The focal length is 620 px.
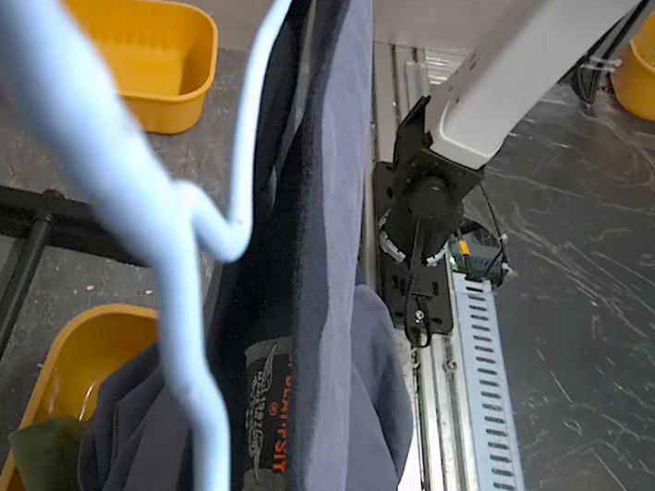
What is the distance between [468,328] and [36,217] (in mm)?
435

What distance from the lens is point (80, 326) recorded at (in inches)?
18.57

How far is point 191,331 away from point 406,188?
518mm

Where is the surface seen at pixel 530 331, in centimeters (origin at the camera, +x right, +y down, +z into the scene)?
(19.0, 7.9, 66.9)

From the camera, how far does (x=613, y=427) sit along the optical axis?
2.067 ft

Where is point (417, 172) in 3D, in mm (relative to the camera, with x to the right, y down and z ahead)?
(70, -60, 561)

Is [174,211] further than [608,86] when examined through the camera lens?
No

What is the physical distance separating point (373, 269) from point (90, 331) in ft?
0.977

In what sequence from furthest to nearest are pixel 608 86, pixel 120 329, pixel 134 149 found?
pixel 608 86, pixel 120 329, pixel 134 149

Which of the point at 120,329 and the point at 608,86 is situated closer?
the point at 120,329

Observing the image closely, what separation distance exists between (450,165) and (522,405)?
0.224 m

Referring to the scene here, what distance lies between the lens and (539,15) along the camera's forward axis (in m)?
0.432

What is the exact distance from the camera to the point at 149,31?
29.70 inches

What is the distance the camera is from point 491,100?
48.9 cm

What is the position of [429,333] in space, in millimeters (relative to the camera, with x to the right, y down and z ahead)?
(90, 79, 634)

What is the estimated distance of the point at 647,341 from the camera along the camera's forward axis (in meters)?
0.696

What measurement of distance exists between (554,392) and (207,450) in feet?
1.993

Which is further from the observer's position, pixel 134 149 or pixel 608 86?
pixel 608 86

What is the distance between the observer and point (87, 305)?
551 mm

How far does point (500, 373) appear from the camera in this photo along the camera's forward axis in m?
0.632

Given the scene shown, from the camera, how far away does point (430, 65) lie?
88.2 cm

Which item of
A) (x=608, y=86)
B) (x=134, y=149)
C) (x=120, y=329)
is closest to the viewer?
(x=134, y=149)

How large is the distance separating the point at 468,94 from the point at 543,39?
0.063 m
